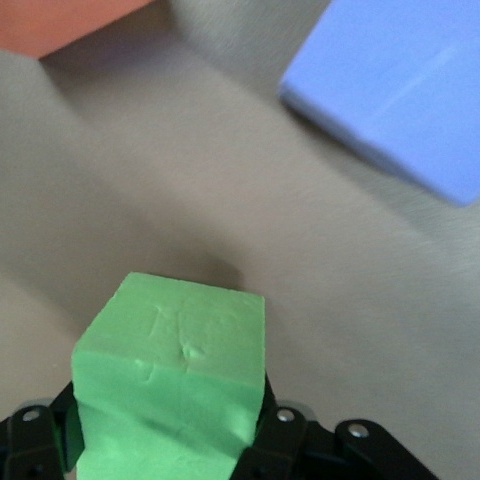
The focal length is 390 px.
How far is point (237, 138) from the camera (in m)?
0.163
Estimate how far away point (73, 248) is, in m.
0.191
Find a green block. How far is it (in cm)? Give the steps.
Location: (169, 374)
Opposite edges: (73, 376), (264, 376)
Size in the image = 264 - 73 = 191 px
Physical size ≈ 5.8 cm
Distance from the camera = focal length · physical size / size in the image = 390 · 5.8 / 191 = 11.8 cm
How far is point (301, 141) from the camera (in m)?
0.159
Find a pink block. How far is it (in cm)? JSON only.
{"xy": [33, 29], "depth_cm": 13.6}
